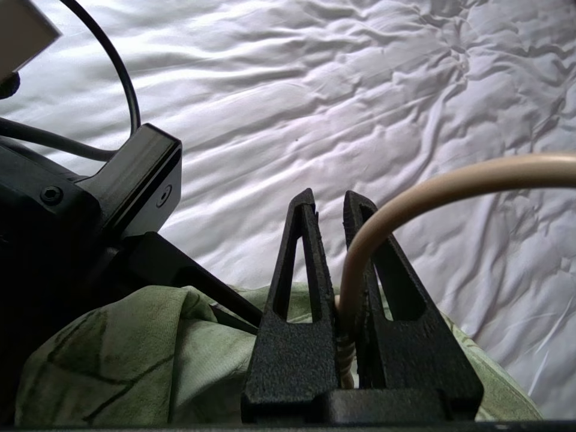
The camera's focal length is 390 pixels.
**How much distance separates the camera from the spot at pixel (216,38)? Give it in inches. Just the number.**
21.4

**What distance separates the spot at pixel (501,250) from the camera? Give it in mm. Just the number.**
555

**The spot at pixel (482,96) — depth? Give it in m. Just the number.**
0.606

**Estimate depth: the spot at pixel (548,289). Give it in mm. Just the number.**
553

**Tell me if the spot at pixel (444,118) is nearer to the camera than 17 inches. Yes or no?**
No

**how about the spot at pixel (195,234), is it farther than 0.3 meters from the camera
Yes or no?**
Yes

